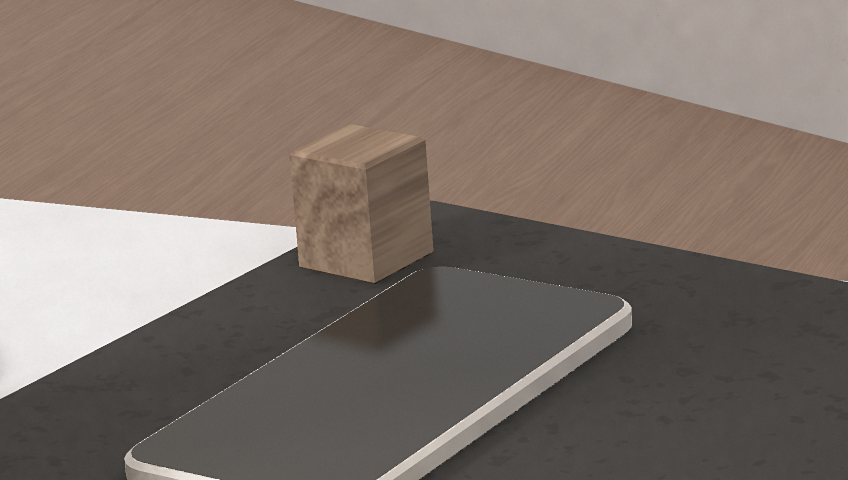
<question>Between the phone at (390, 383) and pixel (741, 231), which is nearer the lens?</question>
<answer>the phone at (390, 383)</answer>
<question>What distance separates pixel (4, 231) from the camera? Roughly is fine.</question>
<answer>about 109cm</answer>
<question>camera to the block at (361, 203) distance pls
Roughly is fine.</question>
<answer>about 102cm</answer>
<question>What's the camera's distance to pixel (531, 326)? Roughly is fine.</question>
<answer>about 96cm</answer>
